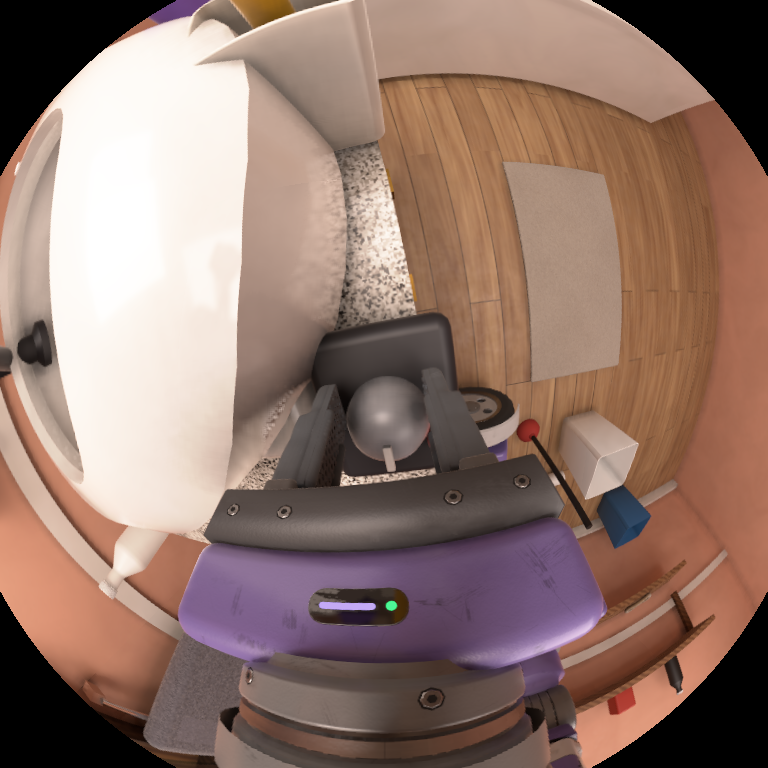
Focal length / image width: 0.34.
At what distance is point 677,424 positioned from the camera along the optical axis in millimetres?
1076

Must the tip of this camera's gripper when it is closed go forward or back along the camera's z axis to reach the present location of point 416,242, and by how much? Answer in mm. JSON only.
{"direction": "forward", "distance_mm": 718}

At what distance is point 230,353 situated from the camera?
0.248 feet

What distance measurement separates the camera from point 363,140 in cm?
12.6

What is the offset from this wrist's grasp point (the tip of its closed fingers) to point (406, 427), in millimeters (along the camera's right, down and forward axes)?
(14, 16, -8)

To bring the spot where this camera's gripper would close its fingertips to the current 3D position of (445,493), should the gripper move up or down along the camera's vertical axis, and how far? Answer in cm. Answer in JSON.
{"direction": "down", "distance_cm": 1.8}

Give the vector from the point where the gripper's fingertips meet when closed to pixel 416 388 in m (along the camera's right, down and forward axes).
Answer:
(0.021, -0.005, 0.012)

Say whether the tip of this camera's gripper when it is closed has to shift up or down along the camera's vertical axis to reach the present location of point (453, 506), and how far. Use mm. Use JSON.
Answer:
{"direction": "down", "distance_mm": 20}

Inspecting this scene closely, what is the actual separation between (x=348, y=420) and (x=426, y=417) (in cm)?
4.8

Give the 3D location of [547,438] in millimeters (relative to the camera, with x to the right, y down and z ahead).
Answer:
(846, 282, 1160)

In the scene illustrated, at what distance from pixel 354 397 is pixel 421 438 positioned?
48 mm

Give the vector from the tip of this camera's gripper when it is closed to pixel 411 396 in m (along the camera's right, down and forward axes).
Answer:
(0.017, -0.001, 0.000)

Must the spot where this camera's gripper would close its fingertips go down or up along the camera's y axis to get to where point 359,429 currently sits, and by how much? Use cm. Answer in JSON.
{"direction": "down", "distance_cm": 1.8}

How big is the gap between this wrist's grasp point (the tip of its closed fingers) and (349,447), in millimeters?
60

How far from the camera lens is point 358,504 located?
0.197 feet

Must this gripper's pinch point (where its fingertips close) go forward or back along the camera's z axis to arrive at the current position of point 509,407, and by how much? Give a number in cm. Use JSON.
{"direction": "forward", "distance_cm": 68.8}

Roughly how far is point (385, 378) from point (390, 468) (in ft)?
0.18

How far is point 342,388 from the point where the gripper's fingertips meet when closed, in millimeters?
33

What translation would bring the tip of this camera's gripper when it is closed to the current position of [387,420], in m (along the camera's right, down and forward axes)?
(0.003, 0.012, -0.009)

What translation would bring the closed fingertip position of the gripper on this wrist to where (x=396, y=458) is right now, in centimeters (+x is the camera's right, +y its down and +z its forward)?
(0.8, 3.7, 0.2)
